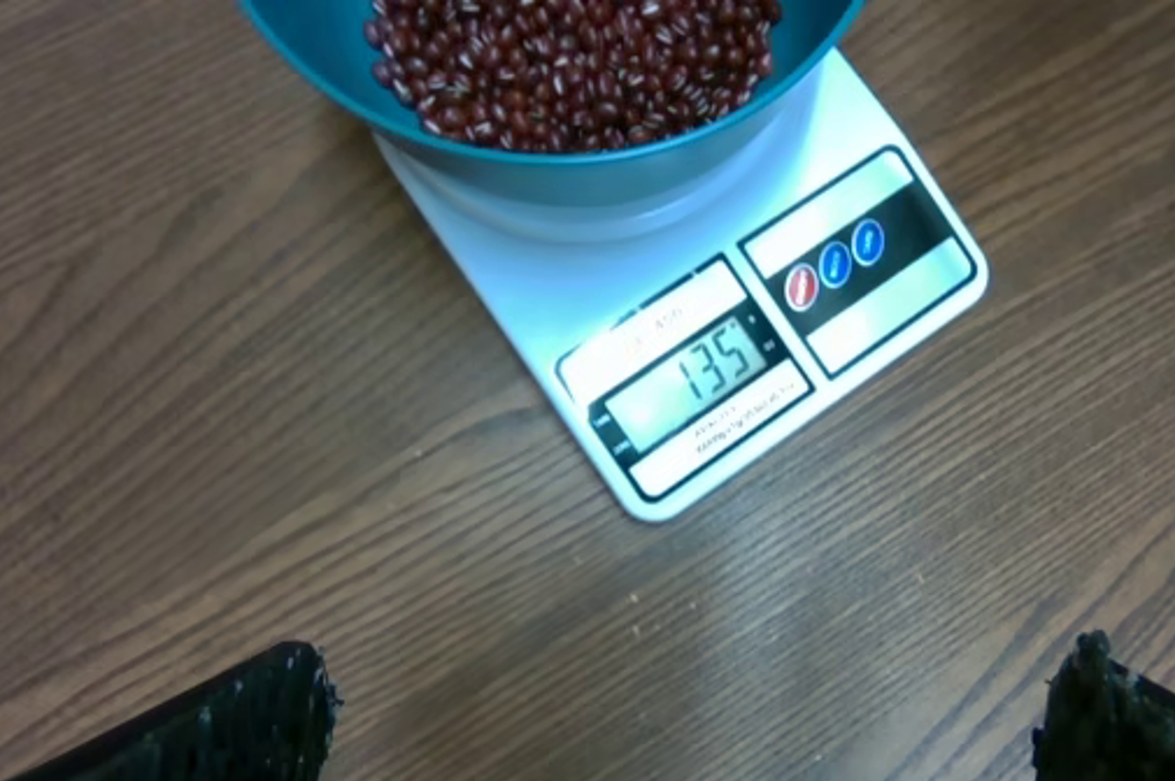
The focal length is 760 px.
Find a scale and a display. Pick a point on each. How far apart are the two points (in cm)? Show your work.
Scale: at (706, 305), depth ≈ 24.9 cm
Display: at (668, 396), depth ≈ 24.6 cm
Difference in the image plane ≈ 3.2 cm
Depth difference = 24.9 − 24.6 = 0.3 cm
Distance = √(difference in the image plane² + depth difference²) = √(3.2² + 0.3²) = 3.2 cm
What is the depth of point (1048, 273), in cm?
28.2
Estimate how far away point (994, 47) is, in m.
0.294
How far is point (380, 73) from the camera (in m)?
0.223
